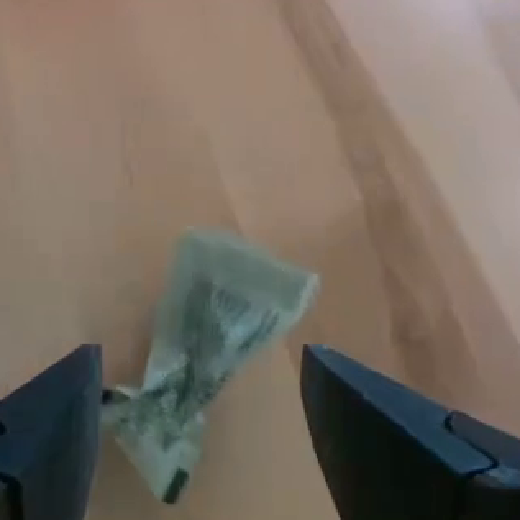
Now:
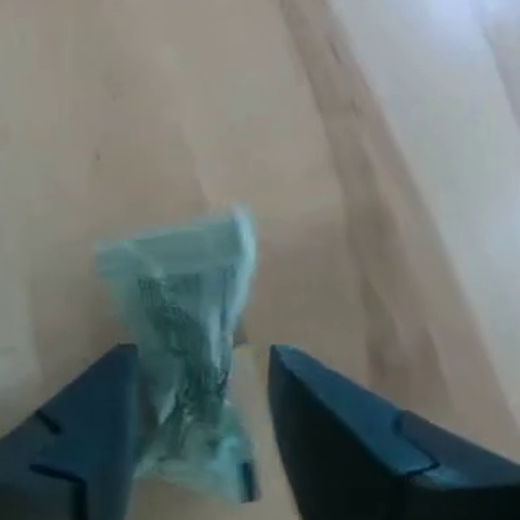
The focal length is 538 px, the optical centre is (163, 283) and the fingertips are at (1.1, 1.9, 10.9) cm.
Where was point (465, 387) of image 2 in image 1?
[491, 362]
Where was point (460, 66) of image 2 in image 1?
[461, 62]
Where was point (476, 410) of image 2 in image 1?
[504, 384]
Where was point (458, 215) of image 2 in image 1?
[472, 203]
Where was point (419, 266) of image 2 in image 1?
[437, 252]
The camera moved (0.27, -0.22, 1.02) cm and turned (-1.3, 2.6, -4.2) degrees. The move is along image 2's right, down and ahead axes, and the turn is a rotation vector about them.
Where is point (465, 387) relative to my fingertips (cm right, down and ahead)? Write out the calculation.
Match in image 1: (491, 362)
Lens distortion: small
With the camera's turn undone = (491, 362) rotated by (1.3, -2.6, 4.2) degrees = (451, 370)
Parallax in y = 370 - 387 = -17 px
Pixels from centre = 370 - 283 = 87 px
Depth = (focal length * move down - pixels from centre * move ahead) / parallax = (538 * (-0.22) - 87 * 1.02) / (-17) = (-118.36 - 88.74) / (-17) = -207.1 / (-17) = 12.2 cm
Right of the camera = (x - centre x) * depth / focal length = (465 - 163) * 12.2 / 538 = 6.8 cm
Down from the camera = (y - centre y) * depth / focal length = (387 - 283) * 12.2 / 538 = 2.4 cm
Offset = (right, down, depth) - fingertips = (6.8, 2.4, 12.2) - (1.1, 1.9, 10.9) = (5.7, 0.5, 1.3) cm
Would closing now pinch that exact spot? no
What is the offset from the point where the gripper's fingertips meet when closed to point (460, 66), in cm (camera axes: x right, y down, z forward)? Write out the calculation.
Match in image 1: (461, 62)
Lens distortion: small, but the parallax is too slight for a reliable depth
Depth ~ 14.0 cm
Right of the camera = (x - centre x) * depth / focal length = (460 - 163) * 14.0 / 538 = 7.7 cm
Down from the camera = (y - centre y) * depth / focal length = (66 - 283) * 14.0 / 538 = -5.6 cm
Offset = (right, down, depth) - fingertips = (7.7, -5.6, 14.0) - (1.1, 1.9, 10.9) = (6.6, -7.5, 3.1) cm
Would closing now pinch that exact spot? no
